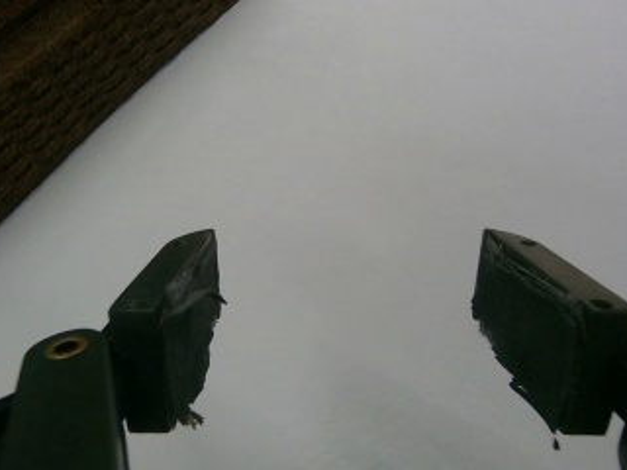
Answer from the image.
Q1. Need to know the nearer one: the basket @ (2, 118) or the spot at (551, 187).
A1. Pretty sure it's the spot at (551, 187).

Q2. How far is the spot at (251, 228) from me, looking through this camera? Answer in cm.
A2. 24.5 cm.

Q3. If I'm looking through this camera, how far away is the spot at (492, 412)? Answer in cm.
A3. It's about 16.5 cm away.

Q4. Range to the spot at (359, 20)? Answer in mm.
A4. That's 326 mm.

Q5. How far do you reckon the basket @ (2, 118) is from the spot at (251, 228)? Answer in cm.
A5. It comes to 19.2 cm.

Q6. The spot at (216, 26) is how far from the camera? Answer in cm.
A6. The spot at (216, 26) sits about 37.7 cm away.

